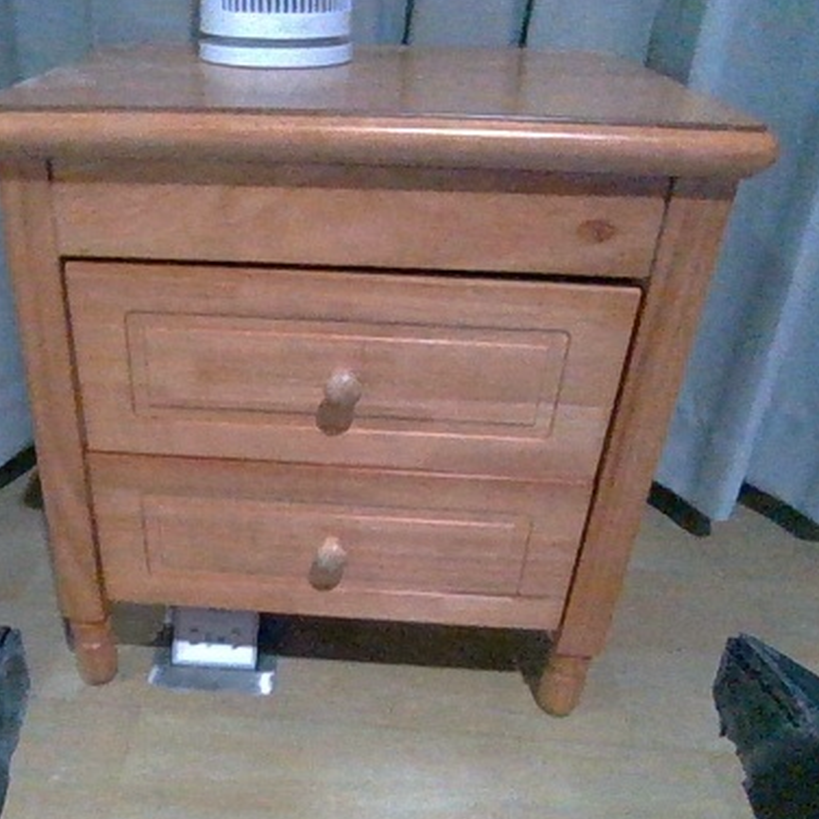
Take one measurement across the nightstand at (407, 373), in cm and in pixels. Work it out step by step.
Actual size ≈ 41.6 cm
Edges: (25, 348), (675, 391)
Size in the image = √((675 − 25)² + (391 − 348)²) = 651 px
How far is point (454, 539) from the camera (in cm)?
63.0
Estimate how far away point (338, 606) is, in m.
0.670
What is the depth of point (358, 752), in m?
0.725
